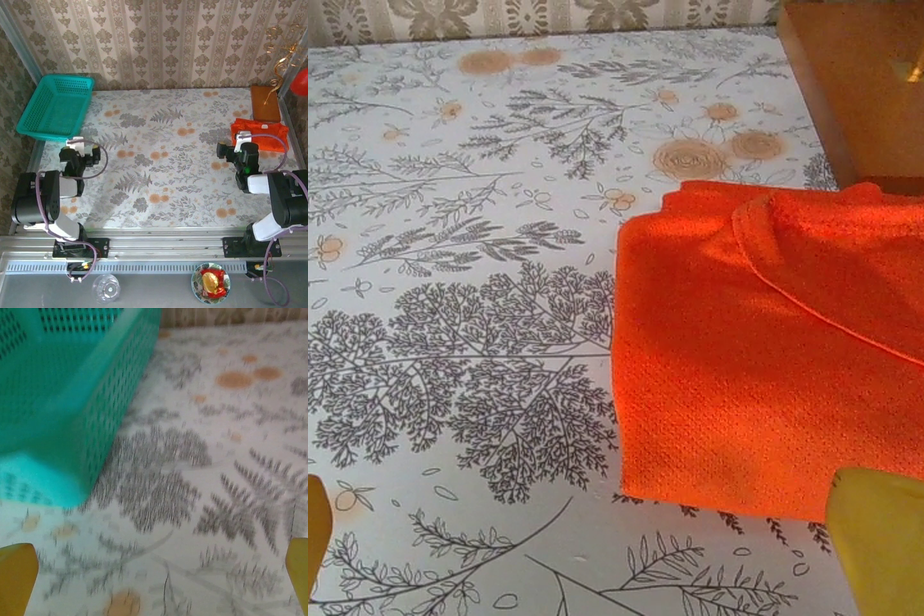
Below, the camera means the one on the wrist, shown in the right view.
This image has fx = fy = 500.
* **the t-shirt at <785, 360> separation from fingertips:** 3.5 in.
